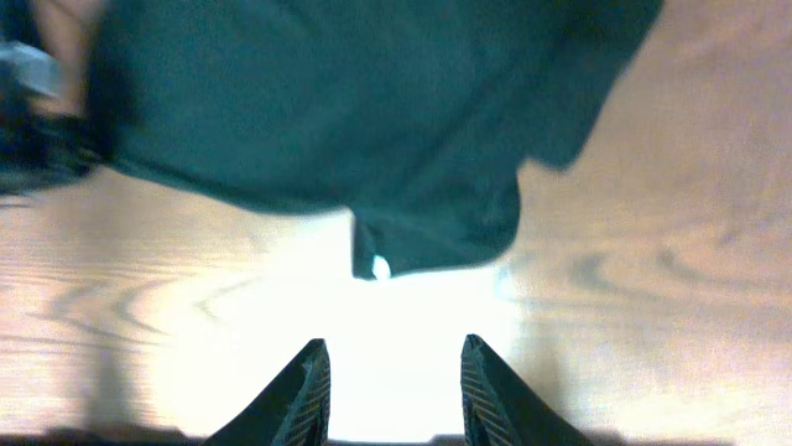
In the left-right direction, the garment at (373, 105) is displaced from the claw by 2.2 cm left.
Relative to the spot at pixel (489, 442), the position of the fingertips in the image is higher.
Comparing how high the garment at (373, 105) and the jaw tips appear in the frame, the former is higher.
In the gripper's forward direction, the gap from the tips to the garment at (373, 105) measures 35.7 cm.
